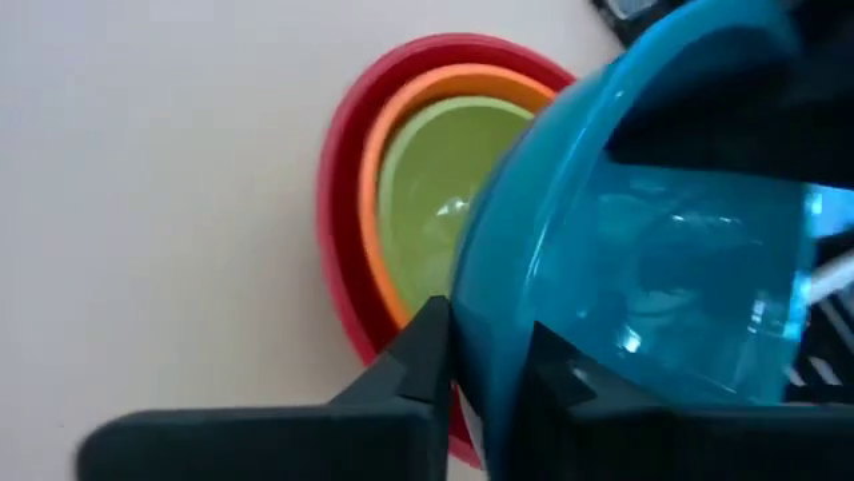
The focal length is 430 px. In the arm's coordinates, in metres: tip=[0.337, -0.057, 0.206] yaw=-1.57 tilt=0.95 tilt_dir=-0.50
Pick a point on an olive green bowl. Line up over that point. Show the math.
Olive green bowl: at (434, 201)
Spot straight below the gripper: (262, 396)
Error right in the picture ~ 0.066 m
Error up in the picture ~ 0.114 m
Picture right, in the arm's axes = (cos(yaw), sin(yaw)) = (cos(-1.57), sin(-1.57)) = (0.001, -1.000)
Picture up, in the arm's axes = (-sin(yaw), cos(yaw)) = (1.000, 0.001)
Move = error right * picture right + error up * picture up = 0.066 * (0.001, -1.000) + 0.114 * (1.000, 0.001) = (0.114, -0.066) m
New position = tip + move = (0.337, -0.057) + (0.114, -0.066) = (0.451, -0.123) m
Distance to move = sqrt(0.114**2 + (-0.066)**2) = 0.132 m
Lined up before the move (within 0.02 m)? 0.132 >= 0.02, so no
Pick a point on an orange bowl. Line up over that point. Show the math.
Orange bowl: at (426, 99)
Spot straight below the gripper: (262, 396)
Error right in the picture ~ 0.039 m
Error up in the picture ~ 0.160 m
Picture right, in the arm's axes = (cos(yaw), sin(yaw)) = (cos(-1.57), sin(-1.57)) = (0.001, -1.000)
Picture up, in the arm's axes = (-sin(yaw), cos(yaw)) = (1.000, 0.001)
Move = error right * picture right + error up * picture up = 0.039 * (0.001, -1.000) + 0.160 * (1.000, 0.001) = (0.160, -0.039) m
New position = tip + move = (0.337, -0.057) + (0.160, -0.039) = (0.497, -0.096) m
Distance to move = sqrt(0.160**2 + (-0.039)**2) = 0.165 m
Lined up before the move (within 0.02 m)? 0.165 >= 0.02, so no
